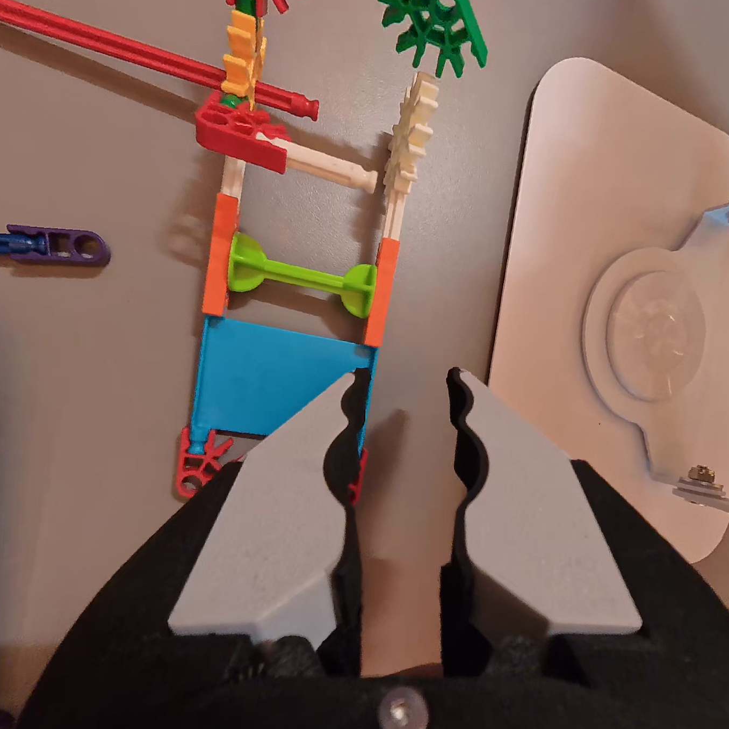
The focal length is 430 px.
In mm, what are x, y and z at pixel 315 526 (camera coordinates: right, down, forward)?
(-8, 29, 76)

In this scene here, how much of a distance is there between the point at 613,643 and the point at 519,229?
17.1 cm

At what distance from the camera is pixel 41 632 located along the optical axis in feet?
0.463

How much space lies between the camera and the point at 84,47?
14.9 cm

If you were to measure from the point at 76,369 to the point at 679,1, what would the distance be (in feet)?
1.031

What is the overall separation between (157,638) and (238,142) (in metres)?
0.114

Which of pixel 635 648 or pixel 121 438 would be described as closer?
pixel 635 648

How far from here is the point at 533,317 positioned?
19.0cm

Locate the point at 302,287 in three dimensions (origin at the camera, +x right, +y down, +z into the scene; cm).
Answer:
(-2.1, -2.7, 16.8)

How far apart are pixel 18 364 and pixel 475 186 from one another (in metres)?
0.175

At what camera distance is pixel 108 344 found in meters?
0.152

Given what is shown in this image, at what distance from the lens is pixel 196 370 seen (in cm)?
15.8

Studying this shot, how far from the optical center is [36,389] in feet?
0.480

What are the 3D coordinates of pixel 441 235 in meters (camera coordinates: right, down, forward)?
(0.034, -0.052, 0.184)

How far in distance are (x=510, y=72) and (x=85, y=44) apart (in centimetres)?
15.3

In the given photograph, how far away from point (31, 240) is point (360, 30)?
0.442 ft

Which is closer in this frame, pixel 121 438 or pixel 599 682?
pixel 599 682

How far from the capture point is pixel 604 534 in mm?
70

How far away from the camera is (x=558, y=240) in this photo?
0.195m

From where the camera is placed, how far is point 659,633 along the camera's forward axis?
0.175 ft
